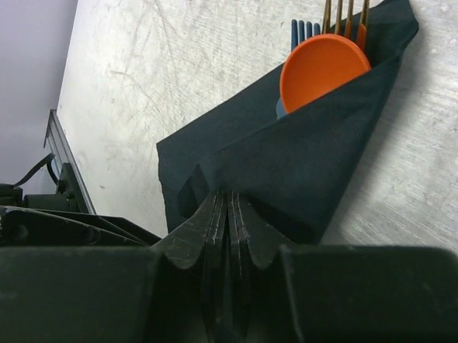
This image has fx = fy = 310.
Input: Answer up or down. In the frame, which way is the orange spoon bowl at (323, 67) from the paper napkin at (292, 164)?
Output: up
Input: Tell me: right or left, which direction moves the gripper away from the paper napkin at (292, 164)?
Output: left
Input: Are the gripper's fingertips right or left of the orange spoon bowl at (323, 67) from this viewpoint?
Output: left
